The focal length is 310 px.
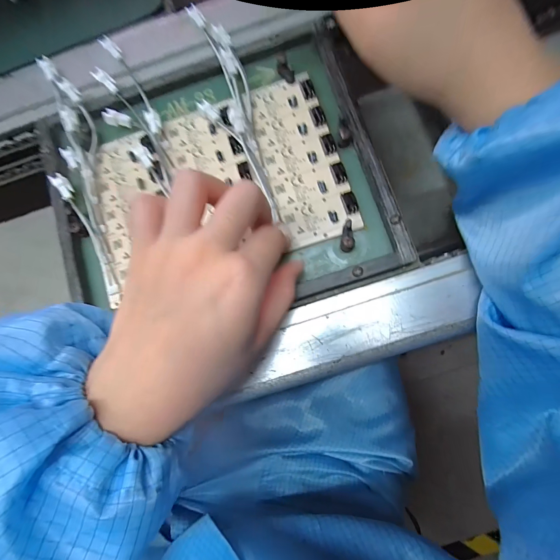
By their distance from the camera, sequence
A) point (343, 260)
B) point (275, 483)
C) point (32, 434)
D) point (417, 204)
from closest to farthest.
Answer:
1. point (32, 434)
2. point (343, 260)
3. point (417, 204)
4. point (275, 483)

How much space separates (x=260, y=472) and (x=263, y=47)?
42.8cm

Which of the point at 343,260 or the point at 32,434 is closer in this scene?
the point at 32,434

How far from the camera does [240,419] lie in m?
0.404

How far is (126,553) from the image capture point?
11.9 cm

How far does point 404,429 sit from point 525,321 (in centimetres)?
30.9

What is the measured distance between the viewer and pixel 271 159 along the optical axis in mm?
232

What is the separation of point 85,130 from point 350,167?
8.11 inches

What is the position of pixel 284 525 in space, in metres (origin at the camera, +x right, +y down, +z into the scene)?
(0.004, 0.213, 0.265)

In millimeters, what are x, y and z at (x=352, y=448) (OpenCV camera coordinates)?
(87, 203, 369)

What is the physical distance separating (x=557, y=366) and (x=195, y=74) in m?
0.313

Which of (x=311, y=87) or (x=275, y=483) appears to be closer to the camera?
(x=311, y=87)

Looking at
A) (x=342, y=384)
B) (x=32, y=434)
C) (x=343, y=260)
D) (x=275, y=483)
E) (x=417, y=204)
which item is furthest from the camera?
(x=342, y=384)

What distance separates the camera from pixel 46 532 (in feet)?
0.374

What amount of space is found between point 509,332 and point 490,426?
0.103 m

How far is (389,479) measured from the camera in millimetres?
391

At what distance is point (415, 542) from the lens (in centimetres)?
22.6

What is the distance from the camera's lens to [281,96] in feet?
0.783

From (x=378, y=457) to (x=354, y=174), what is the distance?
1.116 feet

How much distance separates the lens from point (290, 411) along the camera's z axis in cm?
39.3

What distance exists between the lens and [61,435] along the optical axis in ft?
0.384

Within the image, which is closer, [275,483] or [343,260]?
[343,260]

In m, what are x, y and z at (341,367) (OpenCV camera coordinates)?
(0.040, 0.057, 0.200)
